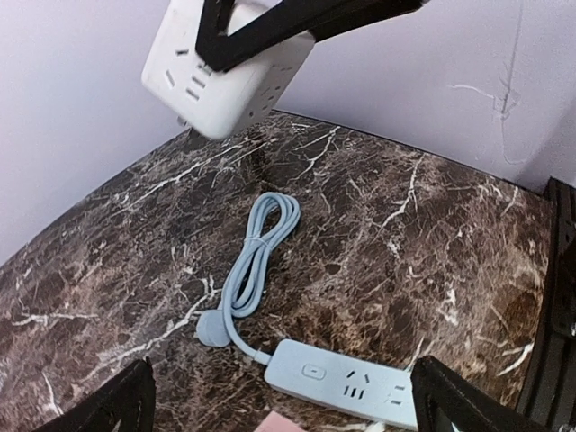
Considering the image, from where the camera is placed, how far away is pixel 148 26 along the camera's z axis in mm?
505

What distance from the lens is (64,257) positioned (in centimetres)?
39.9

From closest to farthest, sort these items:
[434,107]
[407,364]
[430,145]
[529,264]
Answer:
[407,364] → [529,264] → [434,107] → [430,145]

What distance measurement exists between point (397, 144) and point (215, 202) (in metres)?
0.324

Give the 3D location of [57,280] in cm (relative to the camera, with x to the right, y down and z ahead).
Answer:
(-32.9, 9.3, 36.6)

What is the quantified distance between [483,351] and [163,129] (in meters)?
0.688

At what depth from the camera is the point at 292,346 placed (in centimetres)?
24.9

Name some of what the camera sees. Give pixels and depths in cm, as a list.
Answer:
- plug (212,330): 26.6 cm

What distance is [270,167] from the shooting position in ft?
1.620

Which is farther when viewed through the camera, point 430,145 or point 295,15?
point 430,145

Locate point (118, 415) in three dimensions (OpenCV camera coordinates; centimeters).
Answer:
(-4.5, 5.5, 6.6)

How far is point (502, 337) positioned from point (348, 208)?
0.250m

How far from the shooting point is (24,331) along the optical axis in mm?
302

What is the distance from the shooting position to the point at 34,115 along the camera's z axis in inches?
15.86

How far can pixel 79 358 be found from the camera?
0.907 ft

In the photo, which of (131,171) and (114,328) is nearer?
(114,328)

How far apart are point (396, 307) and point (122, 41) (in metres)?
0.635

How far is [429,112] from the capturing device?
0.507 m
